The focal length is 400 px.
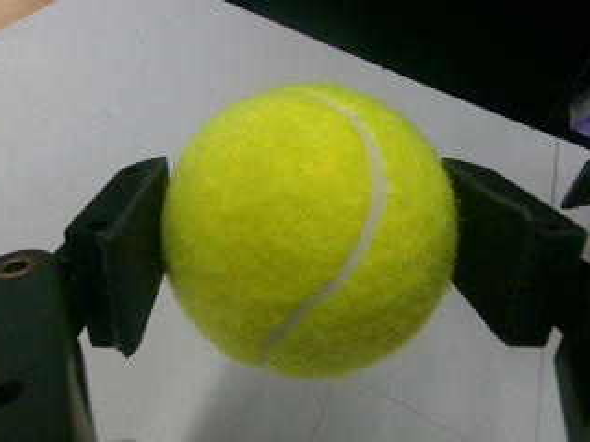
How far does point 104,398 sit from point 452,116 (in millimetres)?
298

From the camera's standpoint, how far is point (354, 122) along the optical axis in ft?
0.28

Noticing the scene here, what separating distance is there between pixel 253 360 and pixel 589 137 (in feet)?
2.79

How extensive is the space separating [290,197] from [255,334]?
3.0 centimetres

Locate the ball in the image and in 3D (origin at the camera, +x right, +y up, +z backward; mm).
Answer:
(306, 229), at (2, -2, -75)

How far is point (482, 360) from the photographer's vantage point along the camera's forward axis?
202 millimetres

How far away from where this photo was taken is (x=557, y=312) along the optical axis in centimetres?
7.9

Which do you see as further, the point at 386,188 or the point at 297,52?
the point at 297,52

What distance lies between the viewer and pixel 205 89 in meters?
0.28

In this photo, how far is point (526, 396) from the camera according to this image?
0.20 meters

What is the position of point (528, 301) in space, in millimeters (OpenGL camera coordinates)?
(46, -16, -81)

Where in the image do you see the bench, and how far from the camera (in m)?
(24, 120), 0.231 m

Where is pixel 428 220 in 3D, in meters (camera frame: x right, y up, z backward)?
(0.027, 0.000, -0.081)

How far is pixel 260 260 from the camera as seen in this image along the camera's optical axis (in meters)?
0.08

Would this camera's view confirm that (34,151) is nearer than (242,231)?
No

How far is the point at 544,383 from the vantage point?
0.20 m

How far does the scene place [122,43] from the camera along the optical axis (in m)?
0.29

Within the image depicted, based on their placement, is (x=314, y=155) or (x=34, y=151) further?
(x=34, y=151)
